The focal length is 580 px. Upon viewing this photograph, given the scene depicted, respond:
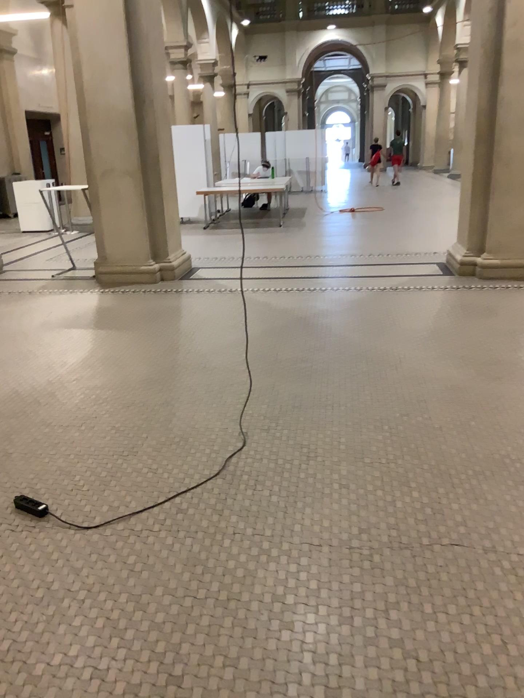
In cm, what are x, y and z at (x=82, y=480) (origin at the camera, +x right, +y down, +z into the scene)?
(-86, 66, 280)

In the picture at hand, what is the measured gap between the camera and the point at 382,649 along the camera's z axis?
181 centimetres

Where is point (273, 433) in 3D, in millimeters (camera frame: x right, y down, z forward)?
(66, 501, 3170)

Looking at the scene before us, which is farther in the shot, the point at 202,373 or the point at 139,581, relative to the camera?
the point at 202,373

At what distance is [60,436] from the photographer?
10.6 ft

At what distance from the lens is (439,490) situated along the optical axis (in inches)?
102

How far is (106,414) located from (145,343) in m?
1.27

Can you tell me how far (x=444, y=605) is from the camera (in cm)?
197

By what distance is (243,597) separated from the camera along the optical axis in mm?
2043

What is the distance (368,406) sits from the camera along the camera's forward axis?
344 cm

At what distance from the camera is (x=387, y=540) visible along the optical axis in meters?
2.30

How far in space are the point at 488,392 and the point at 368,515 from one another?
4.87 feet

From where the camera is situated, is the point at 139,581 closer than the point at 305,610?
No

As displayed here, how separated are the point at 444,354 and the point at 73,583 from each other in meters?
2.96

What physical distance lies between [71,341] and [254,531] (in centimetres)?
300

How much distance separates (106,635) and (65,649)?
129 millimetres

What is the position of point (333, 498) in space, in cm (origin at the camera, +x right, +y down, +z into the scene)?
(32, 70, 258)

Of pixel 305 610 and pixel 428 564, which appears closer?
pixel 305 610

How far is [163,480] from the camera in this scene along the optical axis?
2775 mm

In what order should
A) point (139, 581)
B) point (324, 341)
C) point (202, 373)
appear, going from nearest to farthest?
point (139, 581), point (202, 373), point (324, 341)

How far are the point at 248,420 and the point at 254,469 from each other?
0.53m

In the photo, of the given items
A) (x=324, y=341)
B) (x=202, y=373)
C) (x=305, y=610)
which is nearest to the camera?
(x=305, y=610)

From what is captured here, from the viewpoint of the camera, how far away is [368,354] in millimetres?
4246
